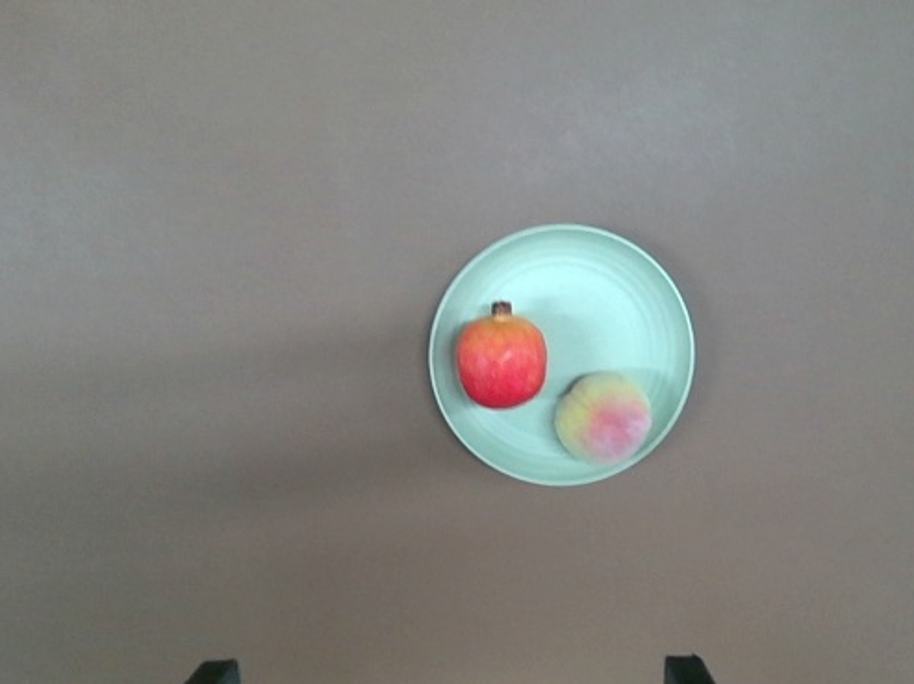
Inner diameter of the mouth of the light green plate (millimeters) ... 214
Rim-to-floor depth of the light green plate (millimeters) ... 16
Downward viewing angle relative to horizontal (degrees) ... 79
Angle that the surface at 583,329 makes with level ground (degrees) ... 1
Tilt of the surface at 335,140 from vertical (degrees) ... 90
